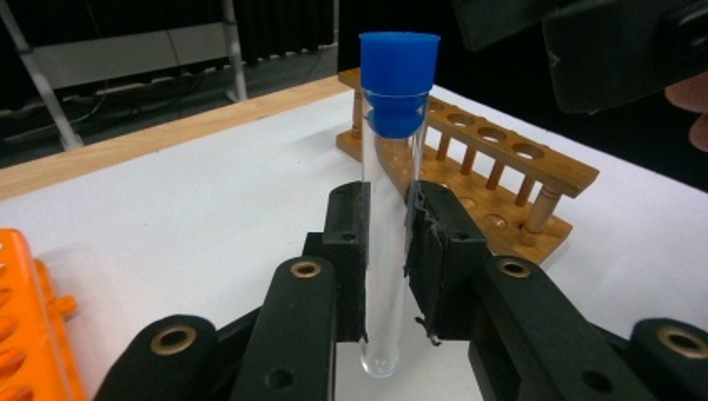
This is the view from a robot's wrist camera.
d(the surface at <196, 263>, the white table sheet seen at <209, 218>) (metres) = 0.051
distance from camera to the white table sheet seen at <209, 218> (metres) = 0.314
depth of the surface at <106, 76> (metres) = 1.461
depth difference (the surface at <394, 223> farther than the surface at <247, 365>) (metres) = 0.031
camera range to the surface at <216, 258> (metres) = 0.280
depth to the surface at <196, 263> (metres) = 0.275
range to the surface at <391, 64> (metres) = 0.062
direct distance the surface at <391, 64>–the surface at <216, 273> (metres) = 0.247
